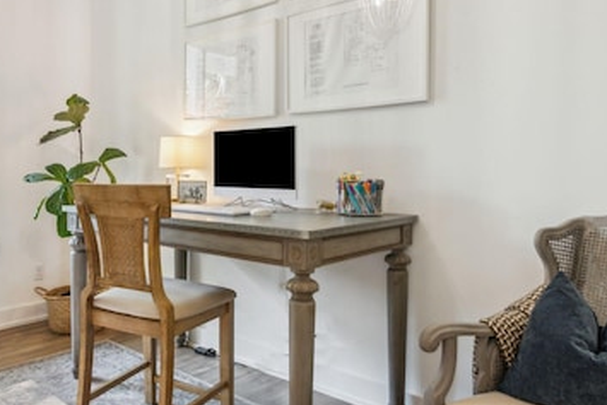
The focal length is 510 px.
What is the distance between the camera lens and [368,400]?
2423 mm

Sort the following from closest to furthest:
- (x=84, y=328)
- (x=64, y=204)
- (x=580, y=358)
(x=580, y=358)
(x=84, y=328)
(x=64, y=204)

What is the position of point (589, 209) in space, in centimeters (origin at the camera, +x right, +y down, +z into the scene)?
(95, 1, 196)

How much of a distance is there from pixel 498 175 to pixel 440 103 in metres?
0.36

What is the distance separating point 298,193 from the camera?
2.57 m

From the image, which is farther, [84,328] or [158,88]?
[158,88]

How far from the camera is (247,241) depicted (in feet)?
6.02

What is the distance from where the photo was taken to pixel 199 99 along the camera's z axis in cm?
292

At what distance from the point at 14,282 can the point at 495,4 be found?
3.20m

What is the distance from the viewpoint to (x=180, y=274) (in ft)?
9.63

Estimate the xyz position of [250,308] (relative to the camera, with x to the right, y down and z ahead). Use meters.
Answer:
(-0.31, 0.58, 2.82)

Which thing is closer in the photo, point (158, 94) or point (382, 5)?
point (382, 5)

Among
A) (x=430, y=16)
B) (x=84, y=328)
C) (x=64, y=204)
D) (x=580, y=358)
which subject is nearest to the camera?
(x=580, y=358)

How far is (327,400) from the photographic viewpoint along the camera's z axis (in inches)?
97.3

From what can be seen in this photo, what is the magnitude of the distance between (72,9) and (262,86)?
1873 millimetres

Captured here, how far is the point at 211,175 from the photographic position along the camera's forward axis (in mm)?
2886

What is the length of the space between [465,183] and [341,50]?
0.81 m

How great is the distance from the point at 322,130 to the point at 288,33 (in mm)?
537

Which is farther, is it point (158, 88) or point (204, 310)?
point (158, 88)

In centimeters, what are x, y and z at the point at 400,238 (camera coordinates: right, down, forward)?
(38, 14, 222)

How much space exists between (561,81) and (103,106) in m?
2.82

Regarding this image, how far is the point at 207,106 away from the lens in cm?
288

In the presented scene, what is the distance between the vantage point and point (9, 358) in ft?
8.75
